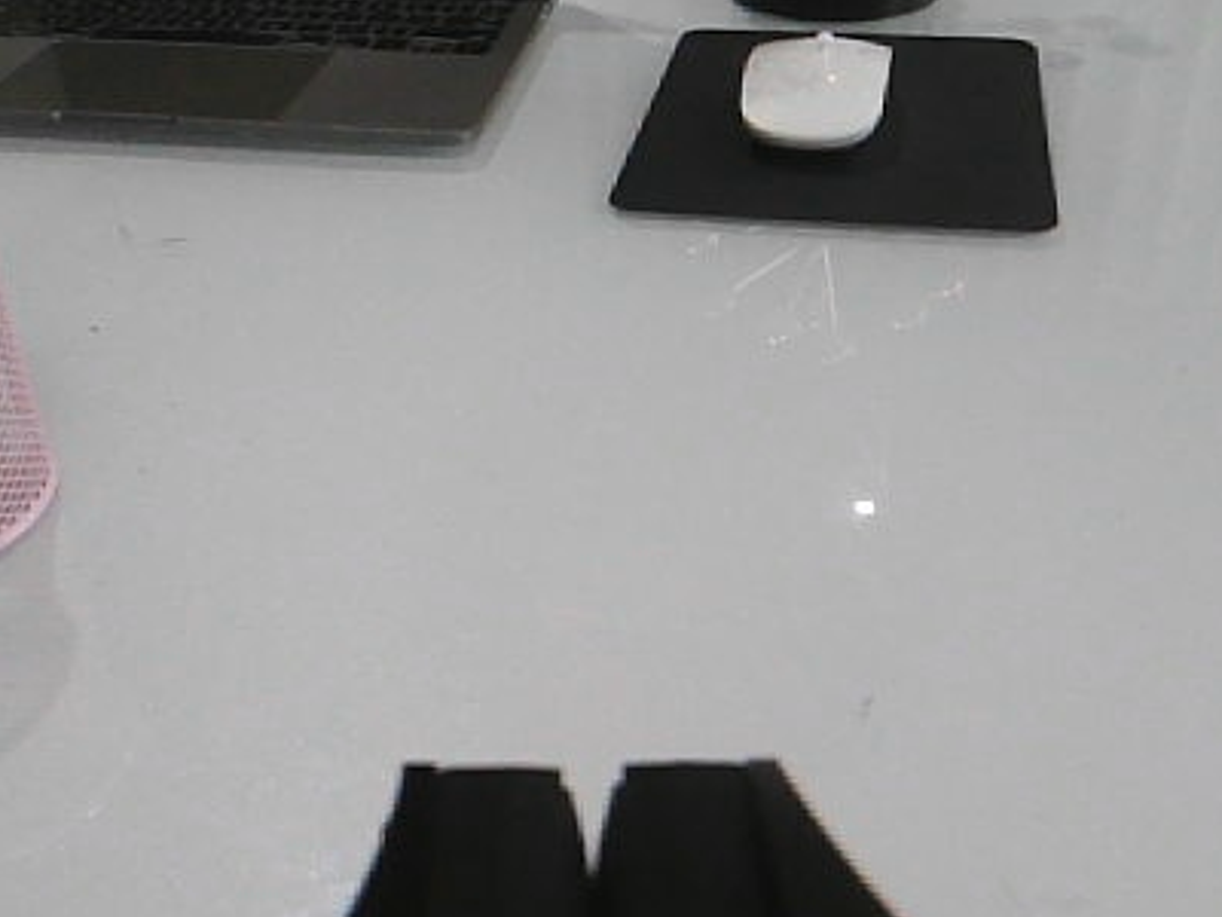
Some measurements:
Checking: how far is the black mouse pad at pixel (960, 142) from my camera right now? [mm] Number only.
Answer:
612
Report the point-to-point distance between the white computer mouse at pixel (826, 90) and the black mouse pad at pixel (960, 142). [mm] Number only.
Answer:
60
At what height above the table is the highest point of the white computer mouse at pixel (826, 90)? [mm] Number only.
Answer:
28
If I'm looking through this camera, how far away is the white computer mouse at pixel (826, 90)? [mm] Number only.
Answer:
602
